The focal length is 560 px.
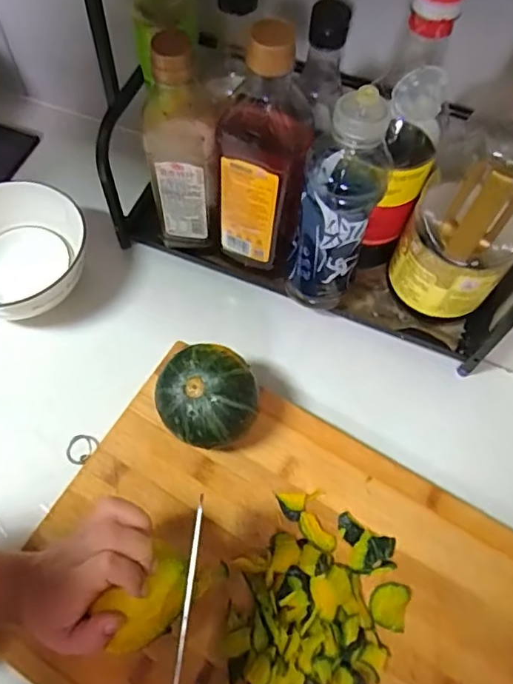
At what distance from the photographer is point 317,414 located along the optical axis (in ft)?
1.817

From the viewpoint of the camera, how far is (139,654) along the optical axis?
1.438 feet

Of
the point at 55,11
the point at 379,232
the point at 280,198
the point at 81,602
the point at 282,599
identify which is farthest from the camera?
the point at 55,11

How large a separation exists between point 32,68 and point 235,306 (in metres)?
0.622

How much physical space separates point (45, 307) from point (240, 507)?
0.267 m

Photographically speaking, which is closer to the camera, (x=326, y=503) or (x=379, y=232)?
(x=326, y=503)

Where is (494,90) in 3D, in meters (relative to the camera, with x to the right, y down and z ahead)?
(0.203, -0.217, 0.495)

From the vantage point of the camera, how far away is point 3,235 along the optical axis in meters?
0.575

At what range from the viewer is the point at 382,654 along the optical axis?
1.457ft

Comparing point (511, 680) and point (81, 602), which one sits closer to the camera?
point (81, 602)

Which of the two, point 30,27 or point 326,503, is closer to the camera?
point 326,503

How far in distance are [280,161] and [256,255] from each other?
0.126 m

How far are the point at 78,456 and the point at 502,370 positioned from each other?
0.428 metres

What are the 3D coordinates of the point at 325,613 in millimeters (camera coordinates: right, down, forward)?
(52, 211, 440)

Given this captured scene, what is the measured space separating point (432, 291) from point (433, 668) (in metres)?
0.313

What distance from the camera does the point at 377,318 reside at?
0.586 meters

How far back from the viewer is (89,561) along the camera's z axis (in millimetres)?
364

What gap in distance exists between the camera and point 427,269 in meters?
0.515

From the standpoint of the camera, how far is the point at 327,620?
43.8cm

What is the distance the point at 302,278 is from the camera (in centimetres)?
54.1

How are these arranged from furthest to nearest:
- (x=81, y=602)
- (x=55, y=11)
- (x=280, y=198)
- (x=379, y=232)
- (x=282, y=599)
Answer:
(x=55, y=11)
(x=379, y=232)
(x=280, y=198)
(x=282, y=599)
(x=81, y=602)

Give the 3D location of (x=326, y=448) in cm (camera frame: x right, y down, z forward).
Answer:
(6.3, 9.8, 52.0)

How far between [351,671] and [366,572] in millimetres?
73
